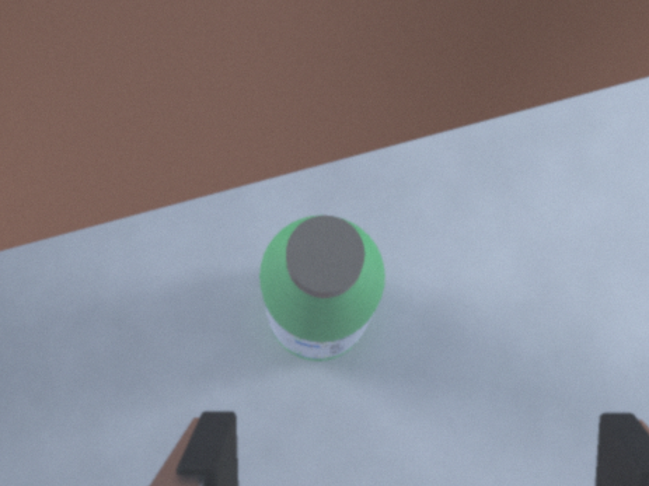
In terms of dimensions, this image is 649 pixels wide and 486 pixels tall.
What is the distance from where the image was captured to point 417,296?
47.0cm

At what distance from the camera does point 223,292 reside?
0.47 meters

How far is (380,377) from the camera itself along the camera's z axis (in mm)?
459

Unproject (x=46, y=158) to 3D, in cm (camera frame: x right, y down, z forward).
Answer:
(-15.3, -4.6, 48.4)

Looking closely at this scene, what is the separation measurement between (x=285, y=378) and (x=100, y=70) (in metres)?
0.20

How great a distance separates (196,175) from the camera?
0.48m

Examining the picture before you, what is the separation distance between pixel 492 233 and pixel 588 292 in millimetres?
61

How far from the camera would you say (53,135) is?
0.49 meters

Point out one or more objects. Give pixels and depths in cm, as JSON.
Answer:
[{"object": "bottle", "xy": [321, 286], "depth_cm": 32.6}]

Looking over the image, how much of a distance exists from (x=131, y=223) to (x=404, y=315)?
15.6 centimetres

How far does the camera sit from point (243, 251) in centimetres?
47.3

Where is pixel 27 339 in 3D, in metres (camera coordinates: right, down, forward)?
(-0.155, 0.051, 0.459)

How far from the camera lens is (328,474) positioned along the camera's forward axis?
0.45 meters

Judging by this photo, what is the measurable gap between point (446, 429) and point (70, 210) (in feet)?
0.77

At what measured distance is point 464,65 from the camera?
1.655 feet
